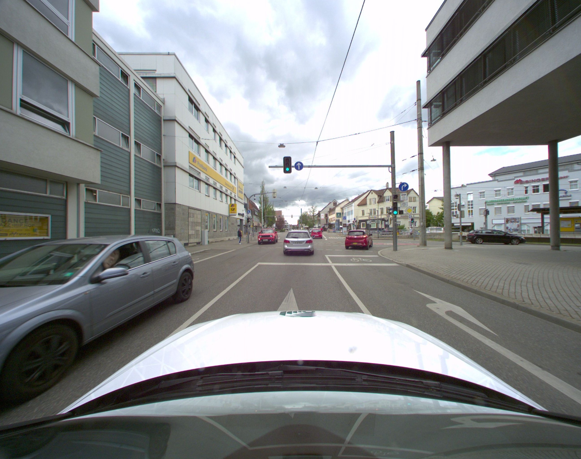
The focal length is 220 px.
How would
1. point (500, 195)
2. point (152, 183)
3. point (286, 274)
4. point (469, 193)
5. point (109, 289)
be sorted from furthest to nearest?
point (469, 193) > point (500, 195) > point (152, 183) > point (286, 274) > point (109, 289)

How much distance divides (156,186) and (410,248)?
18.5 meters

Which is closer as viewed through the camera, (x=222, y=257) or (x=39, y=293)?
(x=39, y=293)

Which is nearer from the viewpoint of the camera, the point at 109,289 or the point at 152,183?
the point at 109,289

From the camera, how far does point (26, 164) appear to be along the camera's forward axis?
729cm

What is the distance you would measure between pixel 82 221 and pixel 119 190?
3031mm

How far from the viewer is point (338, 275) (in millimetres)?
7225

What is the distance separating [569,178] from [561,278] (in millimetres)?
45745

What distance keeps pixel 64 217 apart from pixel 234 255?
769cm

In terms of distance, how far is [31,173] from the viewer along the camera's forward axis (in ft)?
26.4

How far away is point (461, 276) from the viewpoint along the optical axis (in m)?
6.44

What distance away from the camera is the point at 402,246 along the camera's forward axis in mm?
17265

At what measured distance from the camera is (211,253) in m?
14.5

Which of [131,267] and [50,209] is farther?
[50,209]

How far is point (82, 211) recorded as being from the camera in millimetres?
10188

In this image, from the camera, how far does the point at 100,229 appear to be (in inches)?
443

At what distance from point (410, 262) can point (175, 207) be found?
53.5ft

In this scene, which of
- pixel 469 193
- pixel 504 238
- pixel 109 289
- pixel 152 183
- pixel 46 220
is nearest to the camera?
pixel 109 289

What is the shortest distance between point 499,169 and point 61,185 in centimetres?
6029

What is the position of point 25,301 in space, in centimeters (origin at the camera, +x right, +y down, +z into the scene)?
(-268, 72, 217)

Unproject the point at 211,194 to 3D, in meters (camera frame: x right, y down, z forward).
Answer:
(-9.32, -3.71, 24.30)

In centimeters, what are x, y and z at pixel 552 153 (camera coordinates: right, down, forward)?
(1630, -466, 1373)

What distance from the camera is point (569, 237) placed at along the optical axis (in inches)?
908
